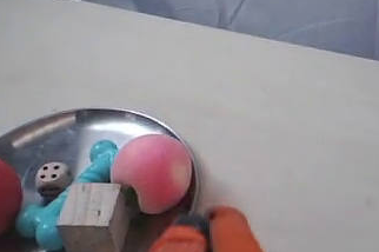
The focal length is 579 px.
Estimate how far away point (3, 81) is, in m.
0.77
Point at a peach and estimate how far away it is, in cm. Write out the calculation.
Position in the image: (152, 174)
Opposite edges: (127, 143), (182, 197)
Span in the image = √((182 - 127)² + (197 - 143)²) = 77 px
True span ≈ 7.4 cm
Distance from the camera = focal length · true span / span in the image = 579 · 7.4 / 77 = 55.6 cm
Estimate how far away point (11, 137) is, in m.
0.66
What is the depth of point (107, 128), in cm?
67.5
